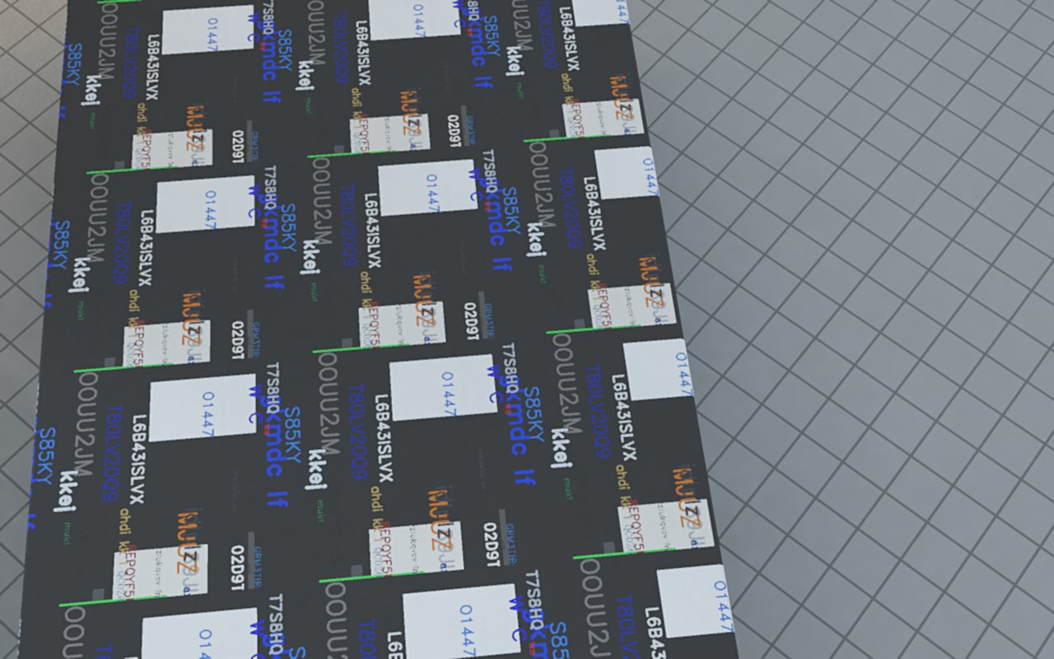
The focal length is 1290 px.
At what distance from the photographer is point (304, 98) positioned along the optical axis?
1.126 feet

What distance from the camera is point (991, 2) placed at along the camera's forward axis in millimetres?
443

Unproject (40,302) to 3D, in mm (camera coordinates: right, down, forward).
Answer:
(-145, -8, 385)

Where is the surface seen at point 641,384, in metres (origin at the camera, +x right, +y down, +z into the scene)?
(0.027, 0.013, 0.307)

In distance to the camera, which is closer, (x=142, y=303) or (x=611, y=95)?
(x=142, y=303)

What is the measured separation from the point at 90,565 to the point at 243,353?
0.195 feet

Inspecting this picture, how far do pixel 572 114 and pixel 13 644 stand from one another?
203 mm

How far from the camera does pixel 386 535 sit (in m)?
0.290

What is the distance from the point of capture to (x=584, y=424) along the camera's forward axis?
0.993 ft

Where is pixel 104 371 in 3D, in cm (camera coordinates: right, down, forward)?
(-10.0, 1.0, 30.7)

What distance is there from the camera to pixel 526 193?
1.086 feet

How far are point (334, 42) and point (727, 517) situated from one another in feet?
0.556

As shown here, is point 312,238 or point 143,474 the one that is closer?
point 143,474

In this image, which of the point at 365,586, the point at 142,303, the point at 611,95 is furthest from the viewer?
the point at 611,95

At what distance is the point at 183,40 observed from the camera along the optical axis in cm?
35.1

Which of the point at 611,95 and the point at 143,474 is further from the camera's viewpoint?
the point at 611,95

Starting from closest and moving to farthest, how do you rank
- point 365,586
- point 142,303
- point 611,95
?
1. point 365,586
2. point 142,303
3. point 611,95

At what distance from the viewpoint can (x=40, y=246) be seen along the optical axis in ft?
1.291

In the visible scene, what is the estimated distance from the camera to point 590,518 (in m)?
0.292

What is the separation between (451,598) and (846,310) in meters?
0.167

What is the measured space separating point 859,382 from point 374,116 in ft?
0.523

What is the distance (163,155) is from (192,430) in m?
0.078

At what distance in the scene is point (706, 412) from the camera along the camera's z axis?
1.222ft
